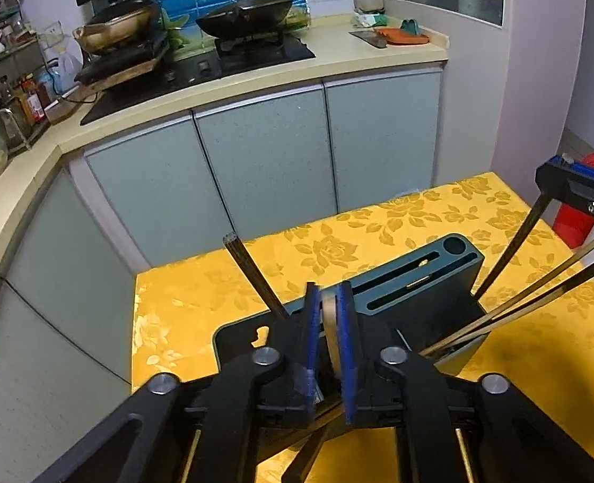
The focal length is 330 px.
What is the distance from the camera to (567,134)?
159.3 centimetres

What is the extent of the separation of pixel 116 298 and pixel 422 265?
3.487ft

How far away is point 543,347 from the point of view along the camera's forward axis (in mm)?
305

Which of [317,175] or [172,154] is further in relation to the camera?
[317,175]

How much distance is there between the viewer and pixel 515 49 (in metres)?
0.533

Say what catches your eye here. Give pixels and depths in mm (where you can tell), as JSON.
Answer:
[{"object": "light wooden chopstick", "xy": [330, 322]}, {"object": "dark green utensil holder", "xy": [425, 286], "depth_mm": 222}, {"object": "yellow floral table", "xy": [366, 233], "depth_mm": 484}]

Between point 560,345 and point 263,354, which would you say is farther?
point 560,345

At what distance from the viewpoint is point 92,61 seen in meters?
0.800

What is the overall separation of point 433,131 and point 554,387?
0.922 m

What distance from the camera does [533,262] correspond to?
388 millimetres

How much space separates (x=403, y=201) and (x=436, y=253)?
0.961 ft

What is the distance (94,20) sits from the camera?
2.238 ft

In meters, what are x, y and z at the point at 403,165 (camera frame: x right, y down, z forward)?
(0.367, -0.262, 1.071)

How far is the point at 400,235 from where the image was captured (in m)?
0.472

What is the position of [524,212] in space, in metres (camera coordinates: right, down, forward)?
(0.382, -0.043, 0.454)

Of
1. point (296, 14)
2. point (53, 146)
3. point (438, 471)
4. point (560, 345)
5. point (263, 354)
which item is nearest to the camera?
point (438, 471)

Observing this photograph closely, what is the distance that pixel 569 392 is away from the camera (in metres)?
0.255

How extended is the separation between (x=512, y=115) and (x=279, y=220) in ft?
2.658
